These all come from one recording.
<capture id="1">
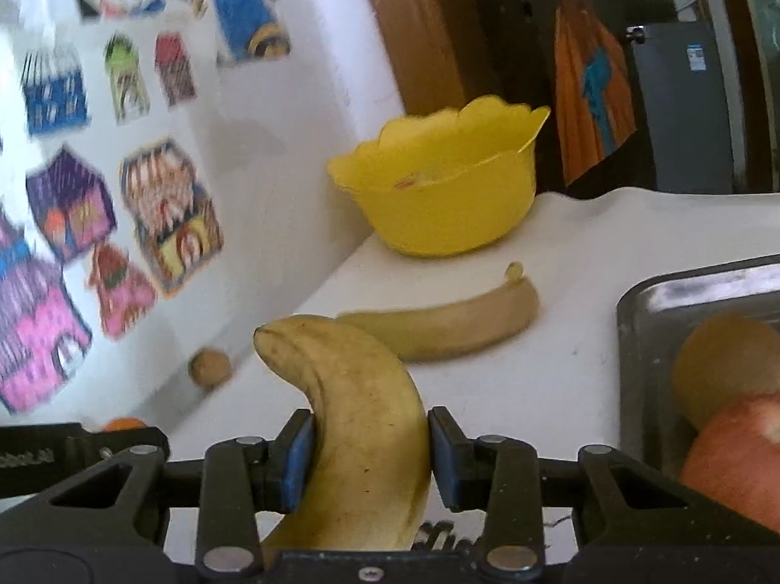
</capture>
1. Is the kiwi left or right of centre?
Right.
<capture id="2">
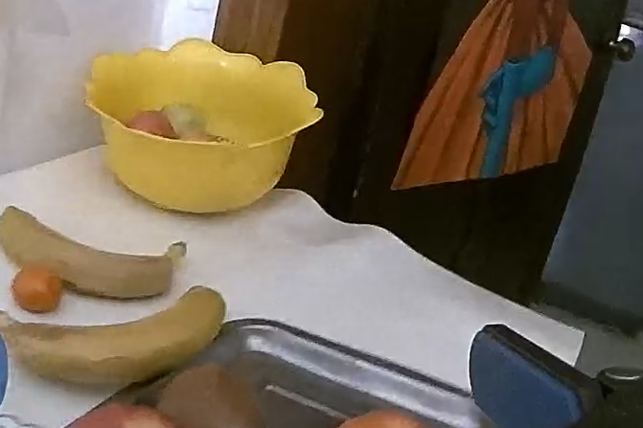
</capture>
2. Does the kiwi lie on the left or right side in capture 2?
Left.
